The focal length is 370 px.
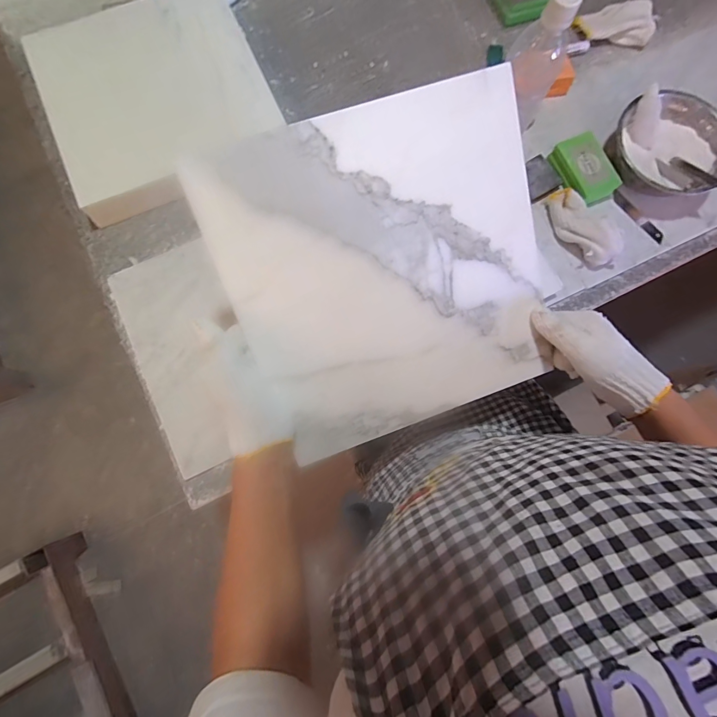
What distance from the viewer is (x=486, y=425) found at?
52.3 centimetres

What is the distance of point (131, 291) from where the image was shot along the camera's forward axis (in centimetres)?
51.2

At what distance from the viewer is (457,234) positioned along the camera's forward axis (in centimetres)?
35.8

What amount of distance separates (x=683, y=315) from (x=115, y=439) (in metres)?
2.103

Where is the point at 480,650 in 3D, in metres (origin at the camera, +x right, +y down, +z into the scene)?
(0.051, 0.123, 0.157)

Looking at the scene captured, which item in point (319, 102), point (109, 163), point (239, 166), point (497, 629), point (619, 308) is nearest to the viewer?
point (497, 629)

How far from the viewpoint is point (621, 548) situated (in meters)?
0.174

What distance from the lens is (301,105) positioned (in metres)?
0.582

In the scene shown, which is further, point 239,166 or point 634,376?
point 634,376

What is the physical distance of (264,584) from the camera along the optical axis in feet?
0.955

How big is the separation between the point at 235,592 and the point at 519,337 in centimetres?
35.5

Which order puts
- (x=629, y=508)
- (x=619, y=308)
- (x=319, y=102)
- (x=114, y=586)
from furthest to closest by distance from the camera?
(x=619, y=308), (x=114, y=586), (x=319, y=102), (x=629, y=508)

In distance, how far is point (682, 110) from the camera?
535 millimetres

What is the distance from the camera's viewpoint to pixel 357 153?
318mm

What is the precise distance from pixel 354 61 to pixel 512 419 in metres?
0.618

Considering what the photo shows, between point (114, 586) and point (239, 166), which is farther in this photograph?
point (114, 586)

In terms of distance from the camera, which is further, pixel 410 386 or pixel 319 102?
pixel 319 102

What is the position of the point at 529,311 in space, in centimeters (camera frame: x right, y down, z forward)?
(18.0, -5.0, 38.9)

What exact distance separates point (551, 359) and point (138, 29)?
2.410 feet

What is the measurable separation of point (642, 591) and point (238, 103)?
2.157ft

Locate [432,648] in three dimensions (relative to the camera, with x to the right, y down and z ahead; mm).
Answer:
(34, 133, 170)

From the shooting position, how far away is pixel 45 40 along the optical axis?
0.532 m

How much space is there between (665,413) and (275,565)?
0.369 metres
